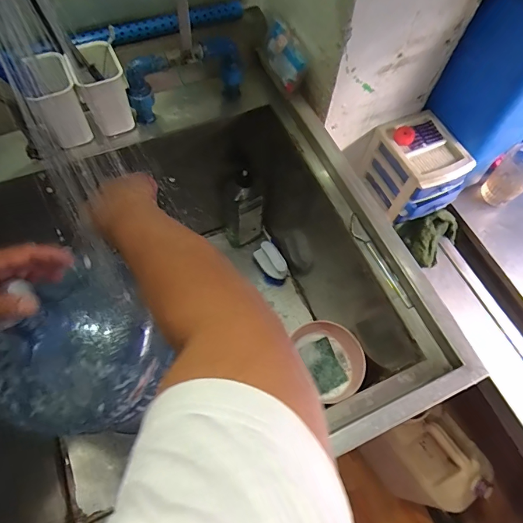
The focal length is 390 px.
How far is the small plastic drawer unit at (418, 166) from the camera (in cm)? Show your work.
Edges: (370, 191), (454, 137)
True span parallel to the image plane ≈ 21.3 cm
Span in the image = sqrt((454 - 370)^2 + (191 - 137)^2) = 100 px
Distance from the camera = focal length * true span / span in the image = 390 * 21.3 / 100 = 83.1 cm
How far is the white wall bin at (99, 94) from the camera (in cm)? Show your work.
Edges: (86, 43), (122, 134)
True span parallel to the image plane ≈ 16.5 cm
Span in the image = sqrt((122 - 86)^2 + (134 - 43)^2) = 98 px
Distance from the camera = focal length * true span / span in the image = 390 * 16.5 / 98 = 65.7 cm
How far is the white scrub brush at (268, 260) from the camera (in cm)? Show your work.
Edges: (260, 243), (283, 283)
True span parallel to the image plane ≈ 11.4 cm
Span in the image = sqrt((283 - 260)^2 + (283 - 243)^2) = 46 px
Distance from the camera = focal length * true span / span in the image = 390 * 11.4 / 46 = 96.7 cm
